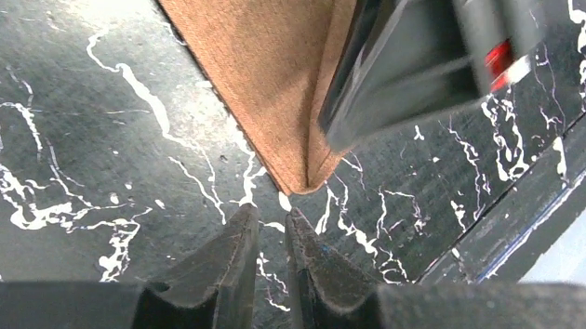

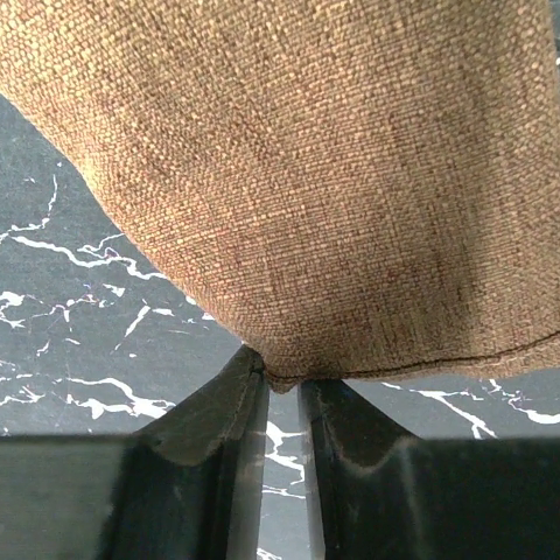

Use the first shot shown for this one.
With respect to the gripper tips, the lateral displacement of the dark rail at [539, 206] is 30.1 centimeters to the right.
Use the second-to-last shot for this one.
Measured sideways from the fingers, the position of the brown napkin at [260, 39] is 0.7 centimeters to the left.
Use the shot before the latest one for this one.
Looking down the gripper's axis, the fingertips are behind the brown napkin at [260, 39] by 14.5 centimeters.
